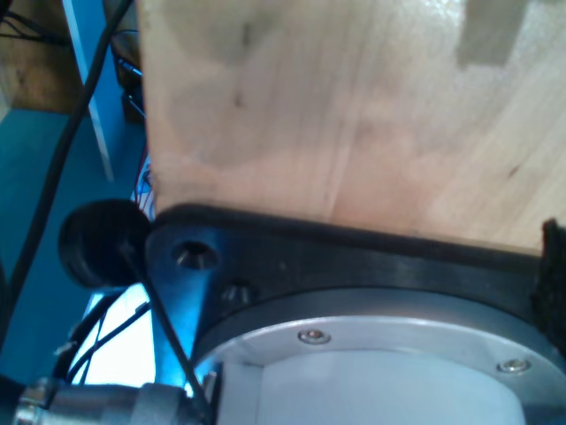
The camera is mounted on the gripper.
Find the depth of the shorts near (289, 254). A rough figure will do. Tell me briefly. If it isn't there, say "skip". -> skip
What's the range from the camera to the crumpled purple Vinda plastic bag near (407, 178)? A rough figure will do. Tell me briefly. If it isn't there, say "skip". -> skip
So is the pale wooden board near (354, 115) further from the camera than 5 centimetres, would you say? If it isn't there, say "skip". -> yes
